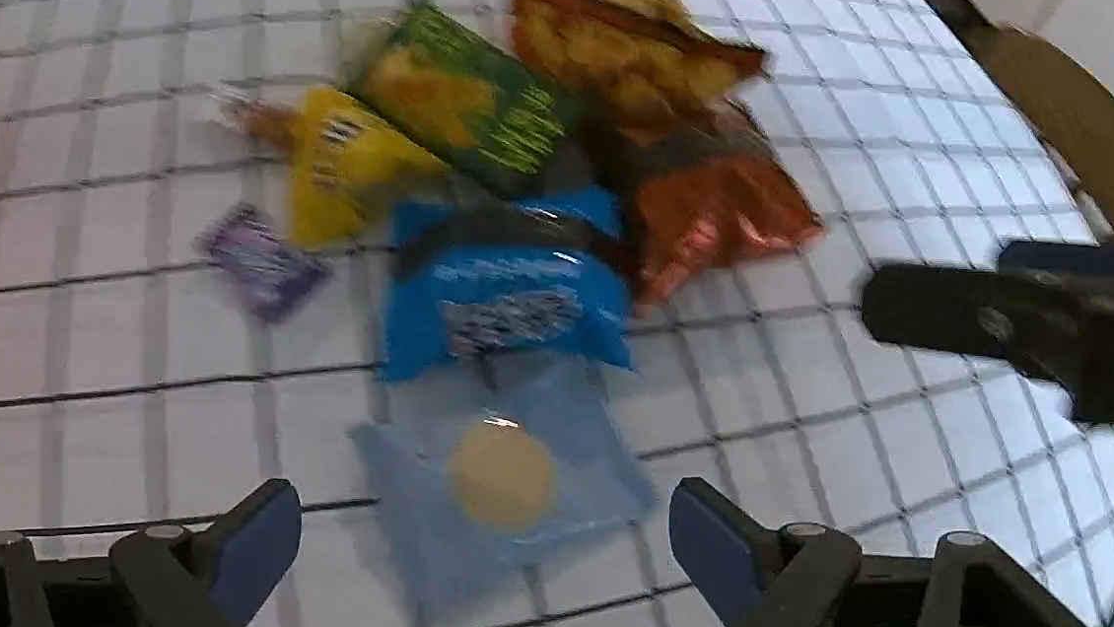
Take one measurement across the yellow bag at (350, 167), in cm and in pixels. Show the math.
True size ≈ 5.5 cm
Edges: (296, 244), (384, 120)
Size in the image = √((384 − 296)² + (244 − 120)²) = 152 px
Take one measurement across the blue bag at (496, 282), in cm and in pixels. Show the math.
True size ≈ 7.5 cm
Edges: (392, 289), (621, 275)
Size in the image = √((621 − 392)² + (289 − 275)²) = 229 px
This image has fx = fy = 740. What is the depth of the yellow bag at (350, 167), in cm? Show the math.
Distance = focal length × true size ÷ size in the image = 740 × 5.5 ÷ 152 = 26.8 cm
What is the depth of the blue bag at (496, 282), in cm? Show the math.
Distance = focal length × true size ÷ size in the image = 740 × 7.5 ÷ 229 = 24.2 cm
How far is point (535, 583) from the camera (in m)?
0.22
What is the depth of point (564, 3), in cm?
26.3
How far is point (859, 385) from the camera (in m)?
0.28
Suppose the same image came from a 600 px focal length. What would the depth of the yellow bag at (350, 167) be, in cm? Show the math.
Distance = focal length × true size ÷ size in the image = 600 × 5.5 ÷ 152 = 21.7 cm
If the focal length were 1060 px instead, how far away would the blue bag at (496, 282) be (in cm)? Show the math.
Distance = focal length × true size ÷ size in the image = 1060 × 7.5 ÷ 229 = 34.7 cm
